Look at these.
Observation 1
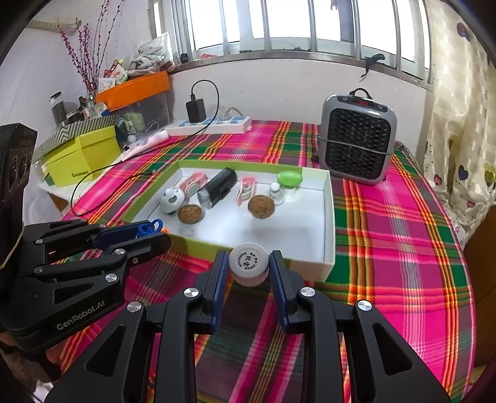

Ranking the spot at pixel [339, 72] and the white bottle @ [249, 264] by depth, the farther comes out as the spot at pixel [339, 72].
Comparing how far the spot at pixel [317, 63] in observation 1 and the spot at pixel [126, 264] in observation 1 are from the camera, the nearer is the spot at pixel [126, 264] in observation 1.
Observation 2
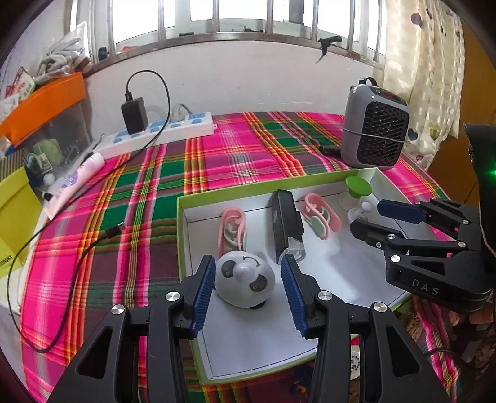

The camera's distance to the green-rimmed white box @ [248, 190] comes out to 6.9 inches.
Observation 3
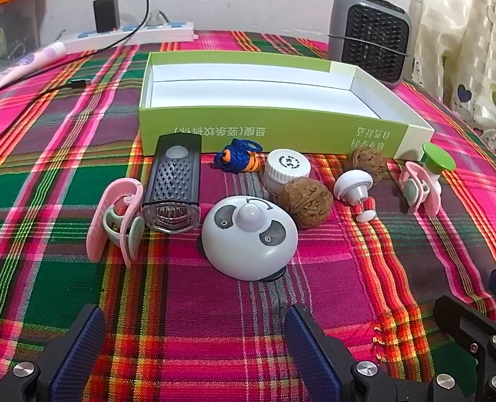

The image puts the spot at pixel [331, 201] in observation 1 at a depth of 7.7 inches.
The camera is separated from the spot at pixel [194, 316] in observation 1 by 2.7 inches.
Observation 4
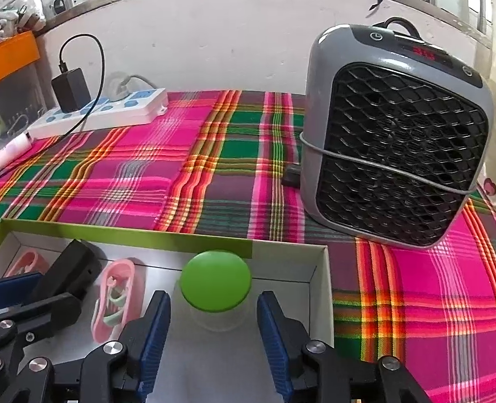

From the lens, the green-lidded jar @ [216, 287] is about 4.3 inches away.
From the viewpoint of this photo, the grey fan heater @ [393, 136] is 4.5 inches away.
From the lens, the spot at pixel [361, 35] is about 3.8 inches away.
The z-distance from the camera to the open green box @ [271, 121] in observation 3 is 7.5 inches.
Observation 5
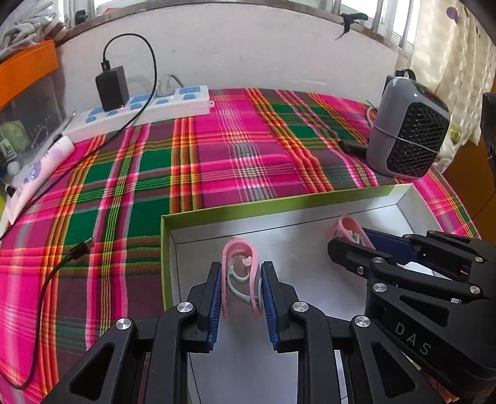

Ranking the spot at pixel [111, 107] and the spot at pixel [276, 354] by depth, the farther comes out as the spot at pixel [111, 107].
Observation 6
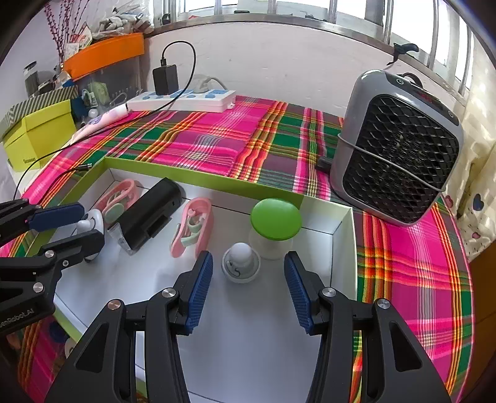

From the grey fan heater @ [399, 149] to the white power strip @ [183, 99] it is 13.6 inches.
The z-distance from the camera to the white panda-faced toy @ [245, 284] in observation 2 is 4.9 inches.
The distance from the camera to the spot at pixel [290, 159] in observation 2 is 10.5 inches.
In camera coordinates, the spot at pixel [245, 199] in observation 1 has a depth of 10.2 inches.
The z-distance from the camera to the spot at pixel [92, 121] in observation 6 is 10.7 inches.
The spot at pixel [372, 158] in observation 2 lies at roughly 9.1 inches from the camera.
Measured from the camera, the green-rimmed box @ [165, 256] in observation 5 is 4.3 inches away.
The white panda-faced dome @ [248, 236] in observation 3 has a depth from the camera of 5.0 inches.
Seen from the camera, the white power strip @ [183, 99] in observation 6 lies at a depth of 11.9 inches.
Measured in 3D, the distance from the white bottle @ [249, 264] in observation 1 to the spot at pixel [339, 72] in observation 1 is 22.9 inches.
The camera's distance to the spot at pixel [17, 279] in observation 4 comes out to 4.1 inches.
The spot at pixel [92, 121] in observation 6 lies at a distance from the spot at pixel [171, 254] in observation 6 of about 14.8 inches.
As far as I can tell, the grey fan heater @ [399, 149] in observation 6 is 4.2 inches from the camera.
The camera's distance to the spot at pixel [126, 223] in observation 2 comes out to 7.2 inches.
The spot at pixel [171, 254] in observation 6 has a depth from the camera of 4.8 inches.
